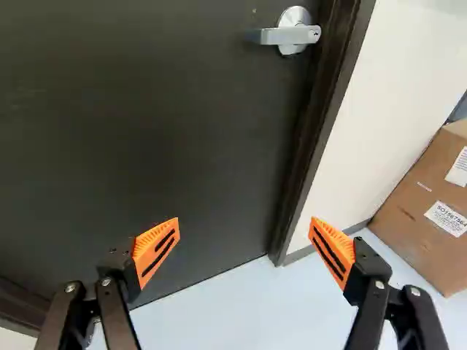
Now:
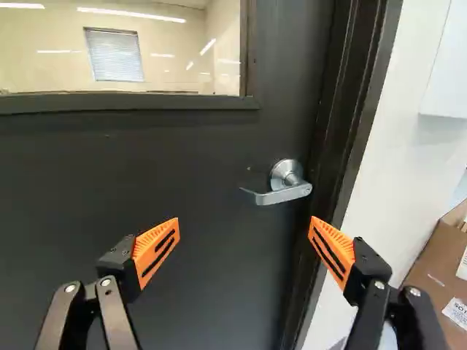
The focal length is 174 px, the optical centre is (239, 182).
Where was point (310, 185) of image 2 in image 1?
[319, 29]
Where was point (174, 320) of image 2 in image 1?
[186, 187]
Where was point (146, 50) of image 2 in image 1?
out of view
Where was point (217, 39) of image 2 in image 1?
out of view
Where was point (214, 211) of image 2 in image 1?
[218, 65]
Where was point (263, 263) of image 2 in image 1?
[265, 144]
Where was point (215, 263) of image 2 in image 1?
[220, 132]
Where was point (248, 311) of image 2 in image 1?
[249, 193]
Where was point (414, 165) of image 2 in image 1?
[428, 38]
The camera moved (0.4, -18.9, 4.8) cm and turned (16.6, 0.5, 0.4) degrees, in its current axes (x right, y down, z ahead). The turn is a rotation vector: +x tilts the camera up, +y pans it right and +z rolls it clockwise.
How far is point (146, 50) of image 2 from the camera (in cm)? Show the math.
Same point in image 1: out of view, so can't triangulate
Depth ~ 24.2 cm
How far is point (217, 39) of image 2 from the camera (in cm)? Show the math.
Same point in image 1: out of view, so can't triangulate
Depth ~ 26.5 cm
